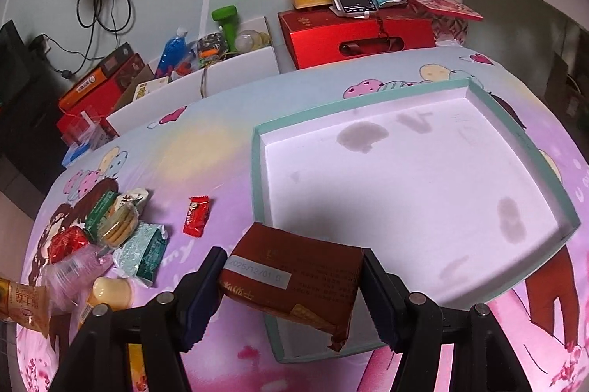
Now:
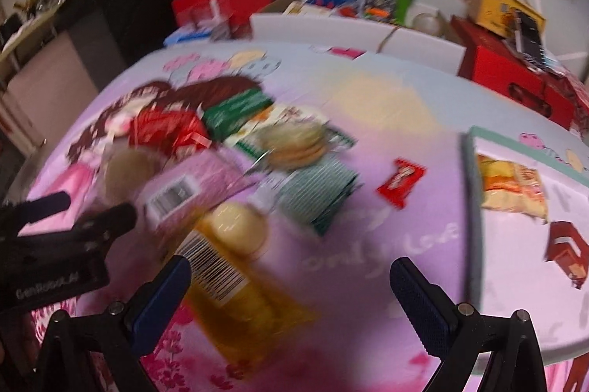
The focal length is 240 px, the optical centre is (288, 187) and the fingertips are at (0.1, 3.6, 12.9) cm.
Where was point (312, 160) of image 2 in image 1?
[127, 233]
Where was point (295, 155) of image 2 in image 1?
[116, 235]
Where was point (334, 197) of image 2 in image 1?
[146, 252]
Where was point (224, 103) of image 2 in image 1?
[94, 209]
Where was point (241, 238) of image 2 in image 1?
[108, 299]
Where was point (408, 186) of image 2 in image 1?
[198, 217]
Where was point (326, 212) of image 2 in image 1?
[145, 265]
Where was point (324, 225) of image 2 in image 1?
[151, 273]
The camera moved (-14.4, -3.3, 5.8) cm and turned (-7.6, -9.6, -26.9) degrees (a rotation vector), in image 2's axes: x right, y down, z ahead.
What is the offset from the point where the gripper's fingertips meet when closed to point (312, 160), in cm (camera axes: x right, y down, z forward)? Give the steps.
Same point in image 1: (127, 233)
Lens distortion: too large to triangulate
Estimated depth ≈ 17.2 cm
Right of the camera = (x - centre x) · depth / focal length = (312 - 288) · 17.2 / 240 = 1.7 cm
Down from the camera = (y - centre y) · depth / focal length = (160 - 187) · 17.2 / 240 = -1.9 cm
Offset = (right, down, depth) - fingertips = (1.7, -1.9, 17.2) - (0.1, 3.6, 12.9) = (1.6, -5.5, 4.3) cm
Between the fingers? no
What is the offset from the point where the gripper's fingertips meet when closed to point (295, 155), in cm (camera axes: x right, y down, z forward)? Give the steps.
Same point in image 1: (116, 235)
Lens distortion: too large to triangulate
Estimated depth ≈ 16.7 cm
Right of the camera = (x - centre x) · depth / focal length = (295 - 288) · 16.7 / 240 = 0.5 cm
Down from the camera = (y - centre y) · depth / focal length = (155 - 187) · 16.7 / 240 = -2.2 cm
Offset = (right, down, depth) - fingertips = (0.5, -2.2, 16.7) - (0.1, 3.6, 12.9) = (0.4, -5.8, 3.8) cm
Between the fingers? no
